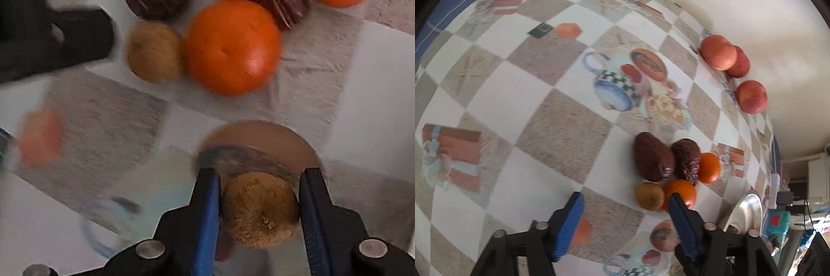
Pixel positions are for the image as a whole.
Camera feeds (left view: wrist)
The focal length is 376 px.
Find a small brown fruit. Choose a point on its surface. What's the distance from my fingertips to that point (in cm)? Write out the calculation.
Where the fingertips would meet: at (258, 186), depth ≈ 12.9 cm
Small brown fruit: at (153, 51), depth ≈ 13.3 cm
Ahead = object depth - fingertip depth = 13.3 - 12.9 = 0.4 cm
Right of the fingertips ≈ -3.8 cm
Down from the fingertips ≈ -4.8 cm
Straight-line distance = √(ahead² + right² + down²) = √(0.4² + (-3.8)² + (-4.8)²) = 6.1 cm
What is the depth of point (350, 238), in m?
0.084
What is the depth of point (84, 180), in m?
0.142
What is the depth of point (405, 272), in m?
0.067
